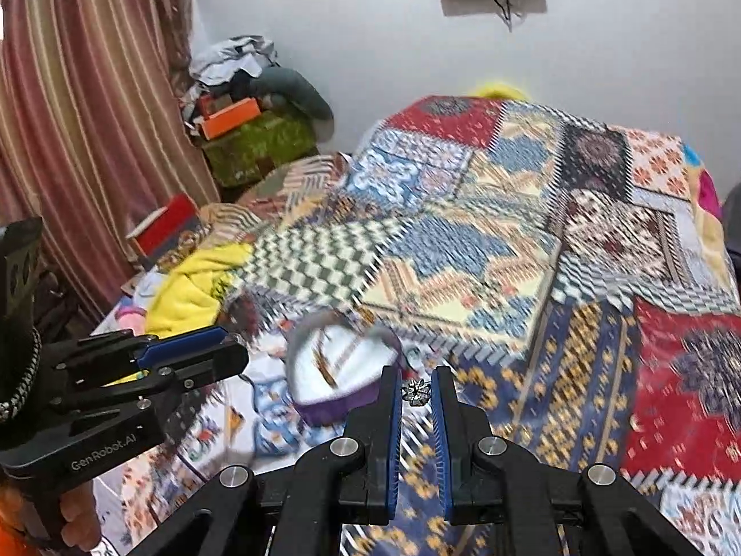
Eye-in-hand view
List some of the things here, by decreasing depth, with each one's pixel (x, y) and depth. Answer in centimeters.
1. green bag: [246, 154], 144.3 cm
2. orange box: [221, 122], 131.2 cm
3. yellow cloth: [493, 90], 126.5 cm
4. red box: [148, 237], 100.7 cm
5. yellow cloth: [188, 300], 52.4 cm
6. gold jewelry: [328, 372], 27.1 cm
7. purple heart-shaped box: [333, 409], 25.4 cm

